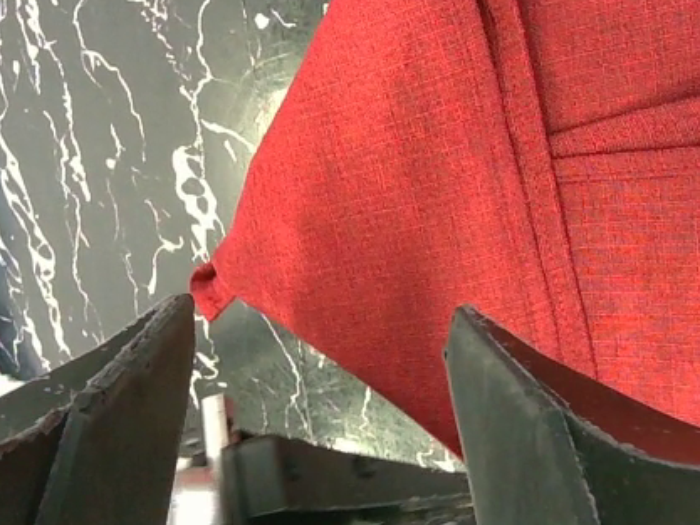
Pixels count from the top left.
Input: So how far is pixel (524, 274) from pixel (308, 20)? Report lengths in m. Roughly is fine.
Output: About 0.14 m apart.
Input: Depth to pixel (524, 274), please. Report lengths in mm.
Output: Roughly 252 mm from the viewpoint.
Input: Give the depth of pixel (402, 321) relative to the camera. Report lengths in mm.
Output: Its depth is about 280 mm.
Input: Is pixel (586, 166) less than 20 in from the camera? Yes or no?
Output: yes
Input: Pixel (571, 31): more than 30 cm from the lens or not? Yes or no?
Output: no
